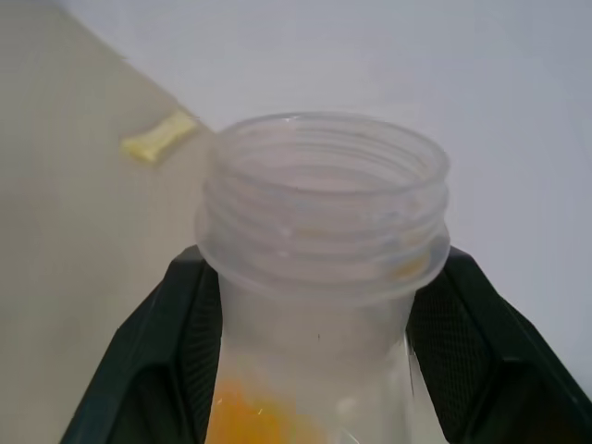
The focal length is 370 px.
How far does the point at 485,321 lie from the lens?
0.208ft

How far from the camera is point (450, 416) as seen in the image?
69 mm

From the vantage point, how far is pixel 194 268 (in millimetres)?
73

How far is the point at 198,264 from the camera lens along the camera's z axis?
7.5cm

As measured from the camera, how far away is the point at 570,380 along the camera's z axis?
6.0 cm
